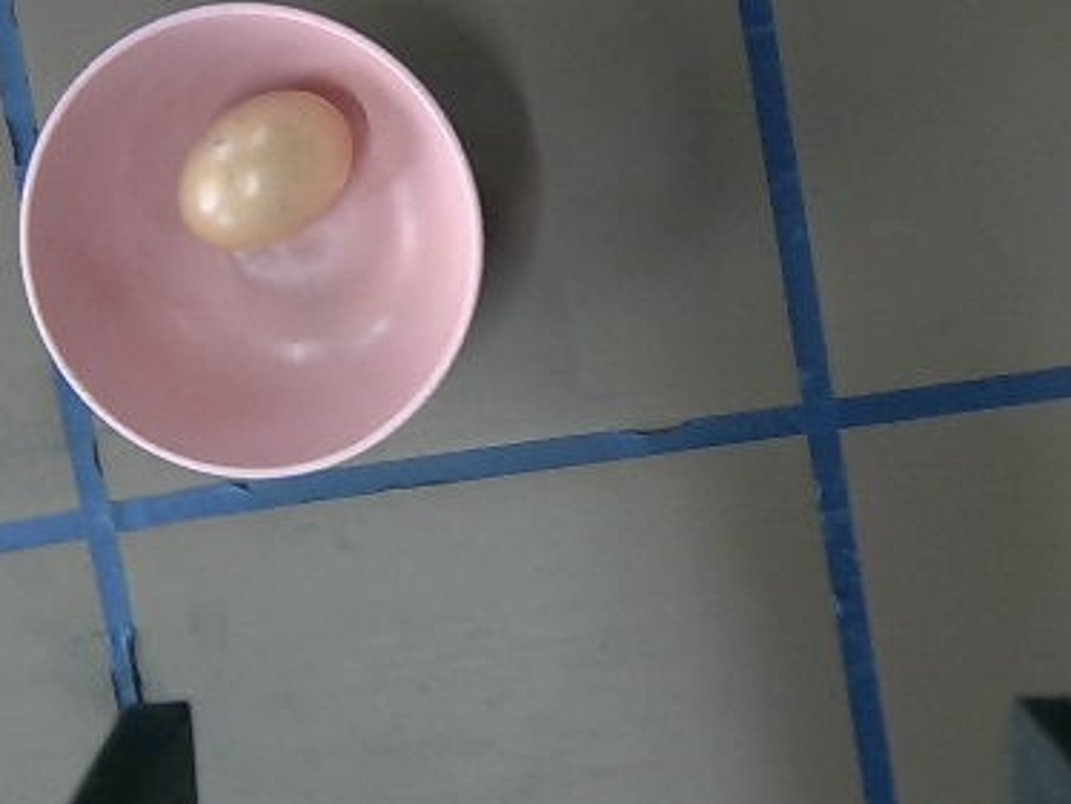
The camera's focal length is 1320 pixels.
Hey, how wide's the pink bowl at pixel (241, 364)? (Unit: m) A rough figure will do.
0.13
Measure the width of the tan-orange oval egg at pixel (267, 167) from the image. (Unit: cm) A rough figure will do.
6
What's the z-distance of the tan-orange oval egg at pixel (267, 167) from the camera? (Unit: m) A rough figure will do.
0.39
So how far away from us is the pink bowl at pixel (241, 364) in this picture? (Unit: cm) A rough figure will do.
42
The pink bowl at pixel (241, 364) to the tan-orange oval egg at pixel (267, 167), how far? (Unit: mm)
66
